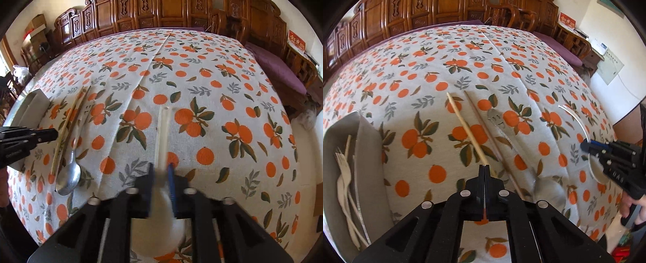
In the depth comparison of the orange-print tablecloth seen at (x=484, y=60) and the metal spoon seen at (x=547, y=192), the closer one is the metal spoon.
Along the camera's viewing axis, the pale wooden chopstick seen at (x=464, y=125) is 15.7 cm out.
Measured in 3D, the distance from the spot at pixel (x=537, y=231) to the orange-print tablecloth seen at (x=484, y=60) is 28.4 cm.
The spot at pixel (x=494, y=50) is more remote from the camera than the spot at pixel (x=482, y=133) by 10.5 cm.
The distance separating the pale wooden chopstick seen at (x=464, y=125) and the spot at pixel (x=508, y=34) is roughly 45.5 cm.
Of the two, the spot at pixel (x=440, y=78) and the spot at pixel (x=530, y=158), the farther is the spot at pixel (x=440, y=78).
The spot at pixel (x=537, y=231) has a depth from the camera of 5.1 cm.
